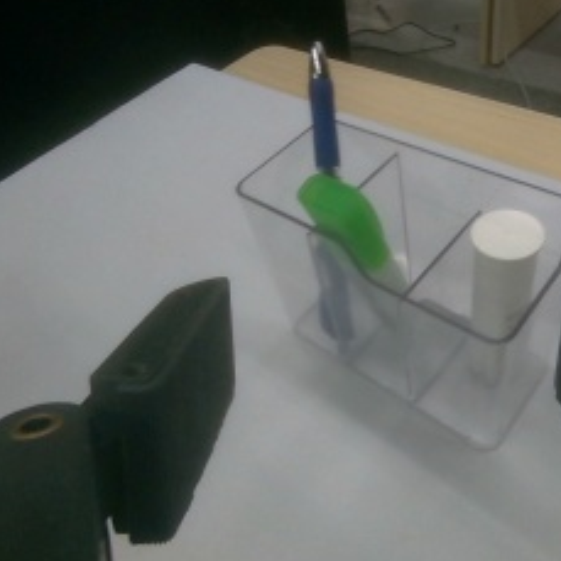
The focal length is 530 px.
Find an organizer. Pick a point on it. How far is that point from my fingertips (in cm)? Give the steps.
Where the fingertips would meet: at (389, 307), depth ≈ 11.2 cm
Organizer: at (393, 329), depth ≈ 21.5 cm
Ahead = object depth - fingertip depth = 21.5 - 11.2 = 10.3 cm
Right of the fingertips ≈ 1.0 cm
Down from the fingertips ≈ 1.5 cm
Distance = sqrt(ahead^2 + right^2 + down^2) = sqrt(10.3^2 + 1.0^2 + 1.5^2) = 10.5 cm
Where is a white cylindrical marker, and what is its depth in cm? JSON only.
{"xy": [508, 233], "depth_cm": 20.0}
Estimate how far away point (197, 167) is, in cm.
42.4
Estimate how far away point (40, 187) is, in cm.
43.9
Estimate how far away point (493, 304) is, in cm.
20.2
